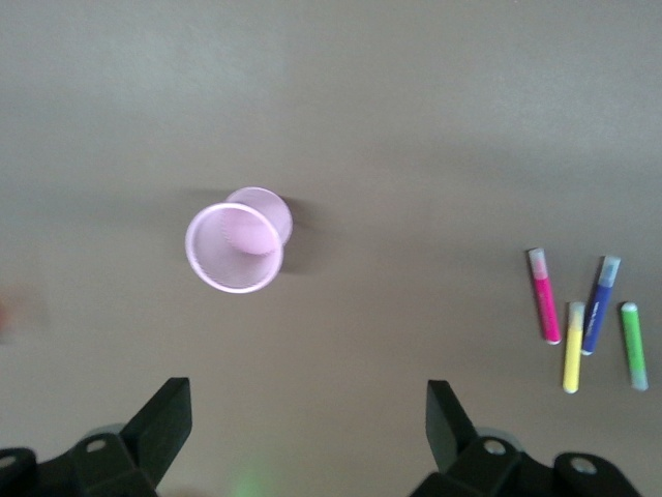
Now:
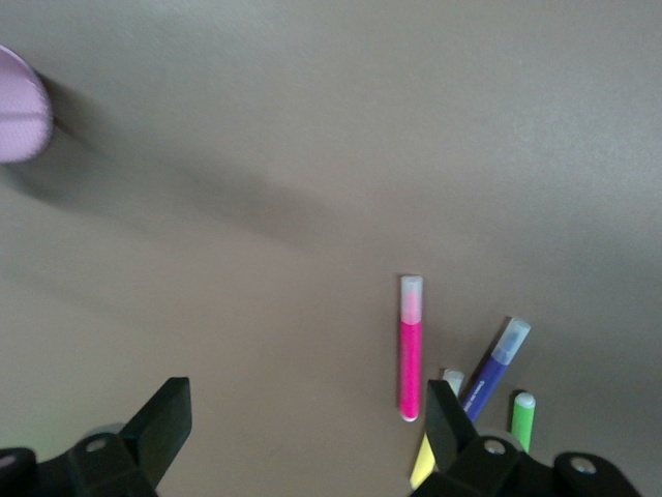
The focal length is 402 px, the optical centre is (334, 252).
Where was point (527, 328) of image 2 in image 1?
[618, 260]
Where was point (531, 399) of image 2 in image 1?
[633, 305]
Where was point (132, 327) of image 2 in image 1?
[357, 337]
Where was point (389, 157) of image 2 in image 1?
[505, 182]
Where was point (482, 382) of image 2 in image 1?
[597, 303]
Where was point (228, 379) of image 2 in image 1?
[426, 353]
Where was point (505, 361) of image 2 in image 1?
[609, 285]
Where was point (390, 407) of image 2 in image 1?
[538, 339]
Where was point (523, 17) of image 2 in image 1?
[568, 83]
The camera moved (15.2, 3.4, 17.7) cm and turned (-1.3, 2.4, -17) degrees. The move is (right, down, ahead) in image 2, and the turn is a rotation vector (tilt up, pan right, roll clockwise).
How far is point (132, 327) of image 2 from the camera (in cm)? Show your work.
Match in image 1: (357, 337)
Lens distortion: small
Corrected for the turn = (357, 337) rotated by (1.3, -2.4, 17) degrees = (316, 328)
Disparity in x = 316 - 132 = 184 px
Pixels from centre = 316 - 334 = -18 px
Depth = (focal length · move right - pixels from centre · move ahead) / disparity = (402 · 15.2 - (-18) · 17.7) / 184 = (6110.4 - (-318.6)) / 184 = 6429 / 184 = 34.9 cm
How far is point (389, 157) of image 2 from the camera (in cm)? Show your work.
Match in image 1: (505, 182)
Lens distortion: small
Corrected for the turn = (505, 182) rotated by (1.3, -2.4, 17) degrees = (500, 224)
Disparity in x = 500 - 389 = 111 px
Pixels from centre = 500 - 334 = 166 px
Depth = (focal length · move right - pixels from centre · move ahead) / disparity = (402 · 15.2 - 166 · 17.7) / 111 = (6110.4 - 2938.2) / 111 = 3172.2 / 111 = 28.6 cm
